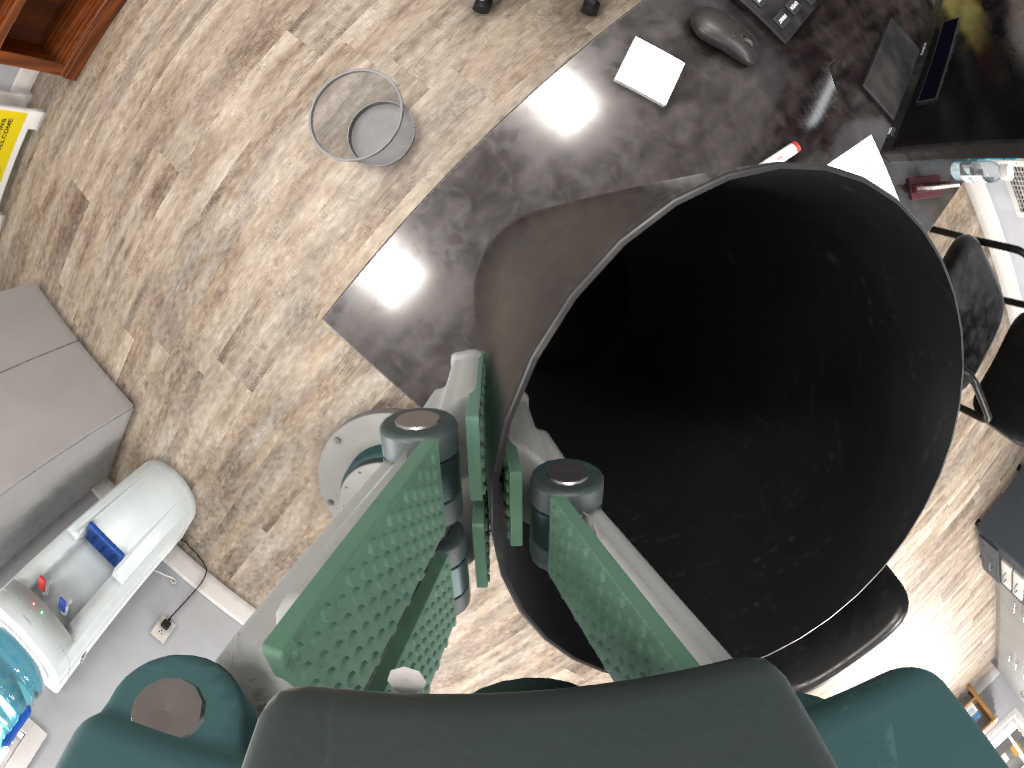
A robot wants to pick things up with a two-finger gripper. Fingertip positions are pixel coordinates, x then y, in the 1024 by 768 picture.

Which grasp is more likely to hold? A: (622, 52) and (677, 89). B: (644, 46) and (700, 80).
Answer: A

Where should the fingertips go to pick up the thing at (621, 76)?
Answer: [[620, 55], [679, 87]]

